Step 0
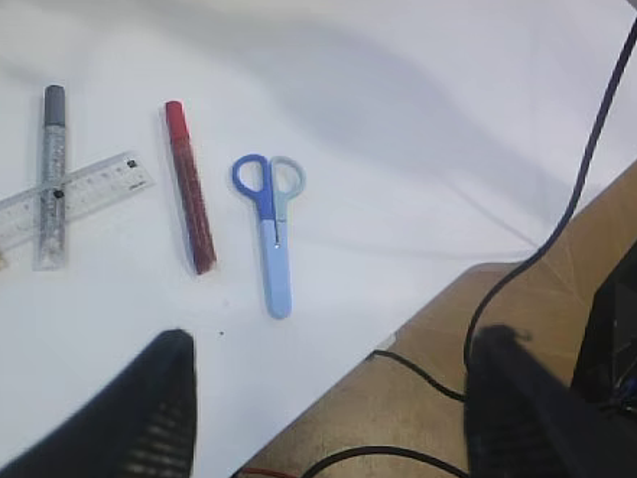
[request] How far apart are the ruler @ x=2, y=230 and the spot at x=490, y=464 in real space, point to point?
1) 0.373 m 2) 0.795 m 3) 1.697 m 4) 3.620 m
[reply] 1
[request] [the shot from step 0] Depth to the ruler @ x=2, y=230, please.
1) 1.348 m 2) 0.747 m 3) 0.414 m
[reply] 3
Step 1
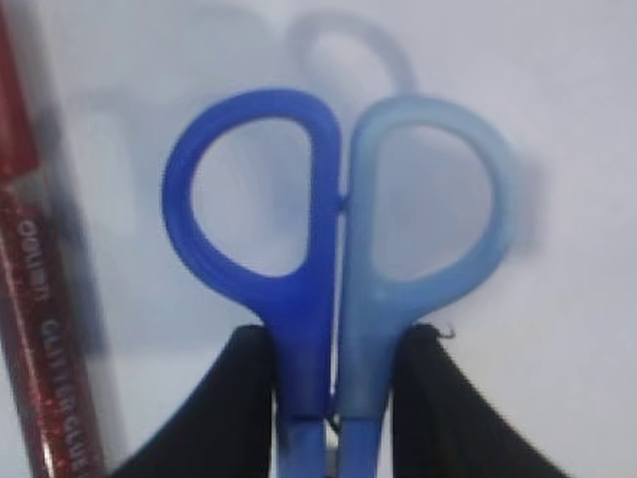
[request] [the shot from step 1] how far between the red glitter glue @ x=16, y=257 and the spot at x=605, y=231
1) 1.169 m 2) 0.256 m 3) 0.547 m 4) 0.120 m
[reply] 4
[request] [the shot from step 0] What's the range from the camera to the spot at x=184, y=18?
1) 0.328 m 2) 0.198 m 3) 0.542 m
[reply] 3
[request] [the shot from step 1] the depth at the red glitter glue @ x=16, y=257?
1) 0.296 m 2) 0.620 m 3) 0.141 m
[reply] 3
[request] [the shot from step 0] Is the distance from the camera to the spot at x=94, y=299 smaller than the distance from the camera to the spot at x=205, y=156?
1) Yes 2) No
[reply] 1
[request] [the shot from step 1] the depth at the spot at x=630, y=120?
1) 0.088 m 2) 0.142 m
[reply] 2
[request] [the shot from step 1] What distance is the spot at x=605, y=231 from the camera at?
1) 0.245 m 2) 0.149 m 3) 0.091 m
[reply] 2
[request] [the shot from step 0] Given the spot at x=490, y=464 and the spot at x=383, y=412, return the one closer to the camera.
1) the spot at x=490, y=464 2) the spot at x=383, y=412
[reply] 1
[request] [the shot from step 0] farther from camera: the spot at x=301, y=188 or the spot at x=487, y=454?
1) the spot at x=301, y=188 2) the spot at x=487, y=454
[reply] 1
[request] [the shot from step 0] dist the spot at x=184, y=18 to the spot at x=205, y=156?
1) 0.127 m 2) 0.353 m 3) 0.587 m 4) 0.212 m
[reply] 1
